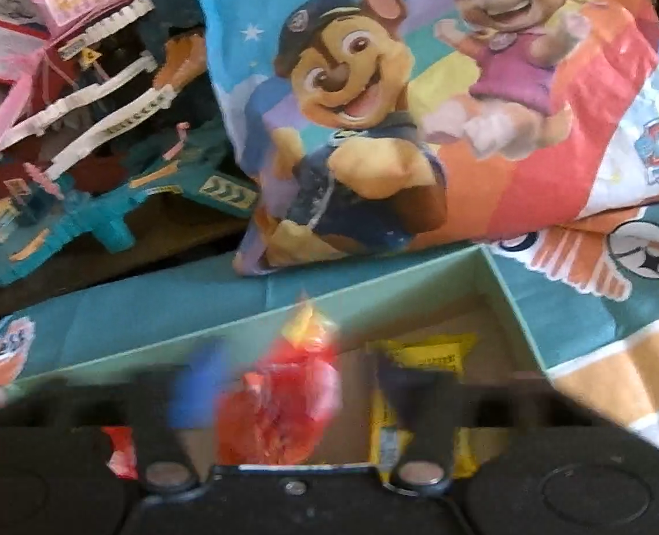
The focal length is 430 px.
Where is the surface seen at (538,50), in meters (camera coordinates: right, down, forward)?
(0.139, -0.137, 0.230)

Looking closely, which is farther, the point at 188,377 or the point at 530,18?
the point at 530,18

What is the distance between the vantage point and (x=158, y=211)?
456 millimetres

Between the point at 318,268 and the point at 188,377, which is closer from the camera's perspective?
the point at 188,377

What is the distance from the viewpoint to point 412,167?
0.25 m

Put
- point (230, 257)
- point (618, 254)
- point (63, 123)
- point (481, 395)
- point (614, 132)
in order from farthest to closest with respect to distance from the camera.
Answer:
1. point (63, 123)
2. point (230, 257)
3. point (618, 254)
4. point (614, 132)
5. point (481, 395)

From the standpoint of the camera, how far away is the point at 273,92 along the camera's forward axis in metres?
0.31

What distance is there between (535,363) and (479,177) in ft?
0.39

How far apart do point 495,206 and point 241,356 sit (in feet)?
0.61

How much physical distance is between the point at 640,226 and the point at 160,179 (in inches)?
16.22

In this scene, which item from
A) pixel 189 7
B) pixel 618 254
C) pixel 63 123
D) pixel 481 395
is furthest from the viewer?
pixel 63 123

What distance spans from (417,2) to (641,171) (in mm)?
203

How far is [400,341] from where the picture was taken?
253mm

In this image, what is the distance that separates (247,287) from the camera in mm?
345

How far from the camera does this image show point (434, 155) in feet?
0.82

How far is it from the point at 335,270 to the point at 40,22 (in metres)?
0.62

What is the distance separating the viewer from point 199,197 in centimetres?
37.6

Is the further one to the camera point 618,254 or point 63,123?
point 63,123

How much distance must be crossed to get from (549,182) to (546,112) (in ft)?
0.14

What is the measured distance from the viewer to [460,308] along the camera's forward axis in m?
0.25

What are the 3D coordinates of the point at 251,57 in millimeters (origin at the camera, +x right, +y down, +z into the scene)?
(-65, -180, 333)

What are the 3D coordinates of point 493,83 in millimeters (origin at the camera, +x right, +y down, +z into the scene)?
(105, -113, 238)

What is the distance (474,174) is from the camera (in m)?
0.25
